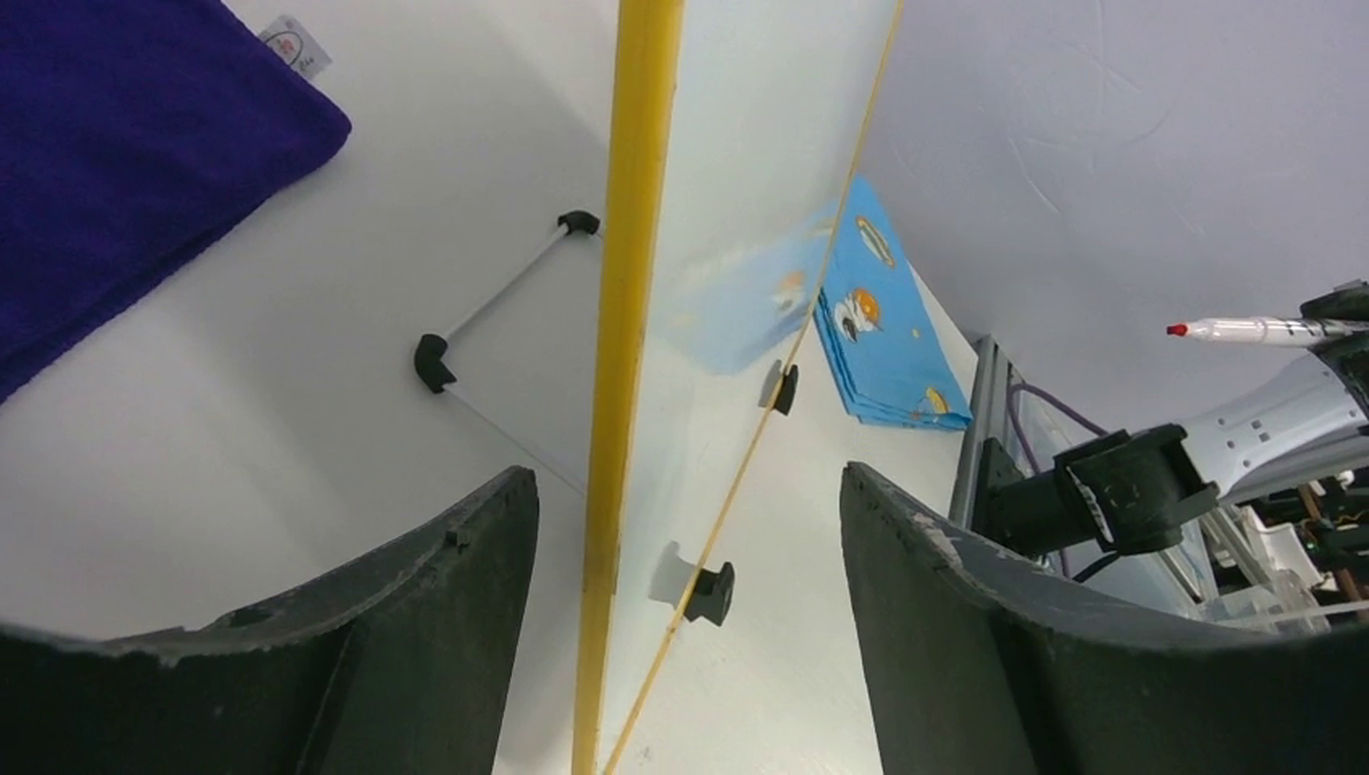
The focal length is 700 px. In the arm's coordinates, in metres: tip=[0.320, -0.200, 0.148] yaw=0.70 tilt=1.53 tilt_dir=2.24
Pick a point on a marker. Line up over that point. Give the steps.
Marker: pixel (1281, 331)
Spot straight below the gripper: (659, 494)
Offset right in the image ~ 0.181 m
Offset up in the image ~ 0.079 m
Image right, in the arm's axes = (cos(yaw), sin(yaw)) = (cos(0.70), sin(0.70)) = (0.765, 0.644)
Image up, in the arm's axes = (-sin(yaw), cos(yaw)) = (-0.644, 0.765)
Move = offset right * image right + offset up * image up = 0.181 * (0.765, 0.644) + 0.079 * (-0.644, 0.765) = (0.088, 0.177) m
Target = tip + move = (0.320, -0.200) + (0.088, 0.177) = (0.408, -0.023) m
Distance to move = sqrt(0.088**2 + 0.177**2) = 0.198 m
Already lined up (within 0.02 m)? 0.198 >= 0.02, so no
